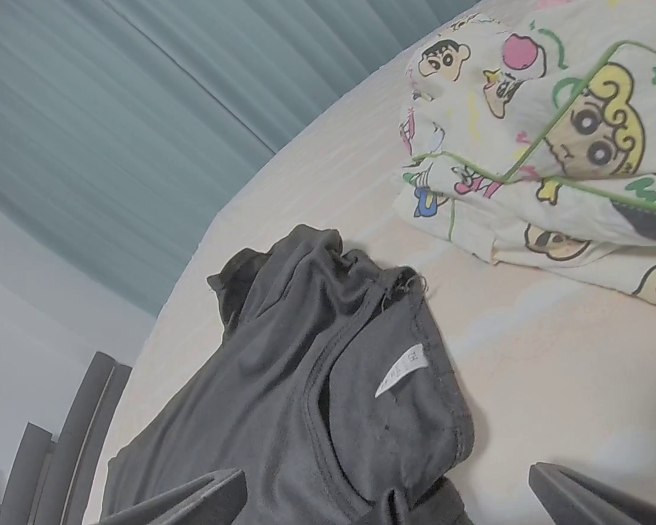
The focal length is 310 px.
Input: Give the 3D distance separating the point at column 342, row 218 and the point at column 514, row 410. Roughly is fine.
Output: 27 centimeters
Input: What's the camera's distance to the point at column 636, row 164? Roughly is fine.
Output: 8 centimeters
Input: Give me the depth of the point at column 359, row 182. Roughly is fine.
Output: 37 centimeters
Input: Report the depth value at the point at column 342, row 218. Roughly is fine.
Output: 34 centimeters
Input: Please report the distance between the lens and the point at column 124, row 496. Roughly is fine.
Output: 32 centimeters
